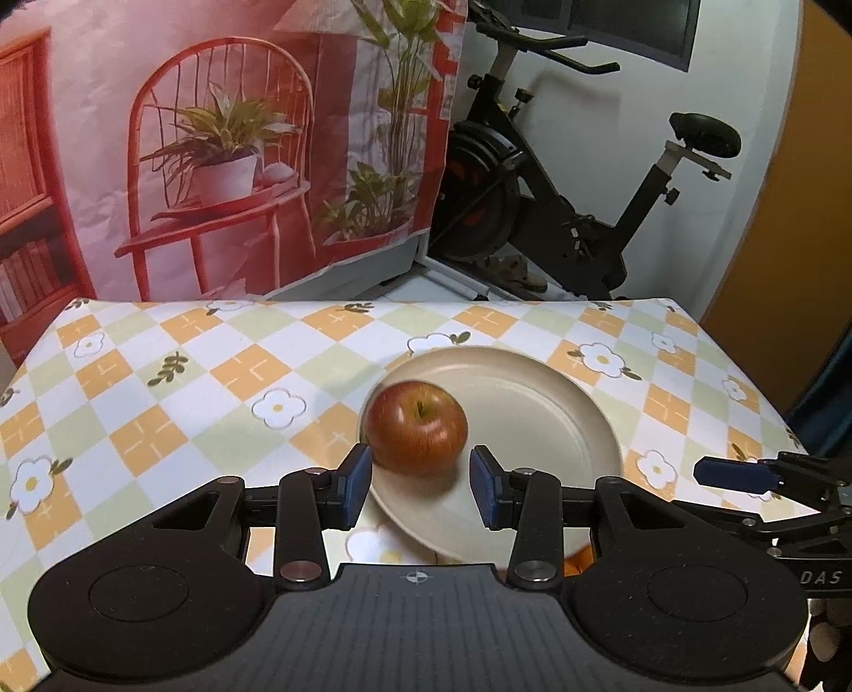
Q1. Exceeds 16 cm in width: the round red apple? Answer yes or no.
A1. no

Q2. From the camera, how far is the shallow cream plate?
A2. ~32.5 cm

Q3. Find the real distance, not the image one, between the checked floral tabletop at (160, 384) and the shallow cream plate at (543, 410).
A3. ~33.8 cm

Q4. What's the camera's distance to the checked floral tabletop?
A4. ~30.2 cm

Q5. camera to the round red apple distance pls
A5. ~23.5 cm

